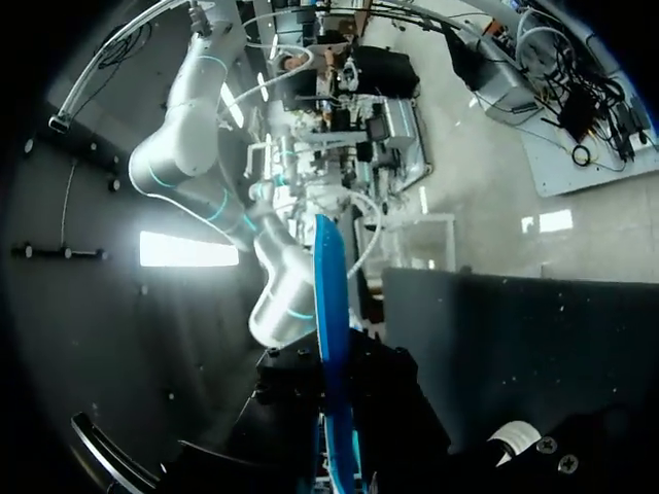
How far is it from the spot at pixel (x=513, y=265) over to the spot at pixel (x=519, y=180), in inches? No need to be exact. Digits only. 16
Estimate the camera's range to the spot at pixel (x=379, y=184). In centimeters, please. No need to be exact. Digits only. 293
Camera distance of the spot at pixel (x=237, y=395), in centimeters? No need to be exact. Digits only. 337
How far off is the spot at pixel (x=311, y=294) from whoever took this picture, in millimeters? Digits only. 336
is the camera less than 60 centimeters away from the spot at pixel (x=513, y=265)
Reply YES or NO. NO.
